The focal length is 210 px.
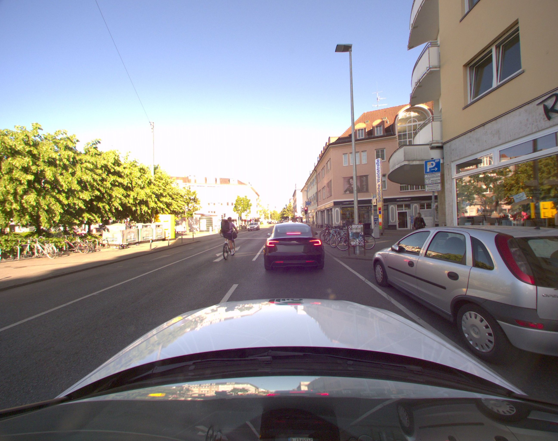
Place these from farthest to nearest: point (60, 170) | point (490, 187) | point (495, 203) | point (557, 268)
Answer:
point (60, 170) > point (490, 187) > point (495, 203) > point (557, 268)

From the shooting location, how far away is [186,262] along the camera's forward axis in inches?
321

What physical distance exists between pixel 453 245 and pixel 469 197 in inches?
295

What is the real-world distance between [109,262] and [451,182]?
581 inches

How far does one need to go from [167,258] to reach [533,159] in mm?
13093

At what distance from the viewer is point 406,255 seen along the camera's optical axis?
12.2 ft

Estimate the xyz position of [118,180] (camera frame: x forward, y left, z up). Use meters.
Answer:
(14.53, 11.45, 2.65)

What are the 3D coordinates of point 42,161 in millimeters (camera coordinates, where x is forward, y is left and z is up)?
(10819, 12432, 2939)

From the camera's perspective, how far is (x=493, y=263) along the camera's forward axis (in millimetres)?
2179

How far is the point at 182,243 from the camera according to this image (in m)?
16.7

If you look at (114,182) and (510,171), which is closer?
(510,171)

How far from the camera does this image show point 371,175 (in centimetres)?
2572

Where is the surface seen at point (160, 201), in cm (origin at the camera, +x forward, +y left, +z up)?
(1976, 1162, 167)

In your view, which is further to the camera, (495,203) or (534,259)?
(495,203)

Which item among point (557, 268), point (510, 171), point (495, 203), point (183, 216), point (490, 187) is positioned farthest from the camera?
point (183, 216)

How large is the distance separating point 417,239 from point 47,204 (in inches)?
631

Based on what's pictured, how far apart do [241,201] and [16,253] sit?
118ft

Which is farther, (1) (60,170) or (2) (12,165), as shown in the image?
(1) (60,170)

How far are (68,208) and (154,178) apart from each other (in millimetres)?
7622

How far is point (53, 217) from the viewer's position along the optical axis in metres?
10.9

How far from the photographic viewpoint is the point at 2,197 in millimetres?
8951

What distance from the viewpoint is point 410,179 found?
12630 mm

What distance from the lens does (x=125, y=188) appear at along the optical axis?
51.7ft
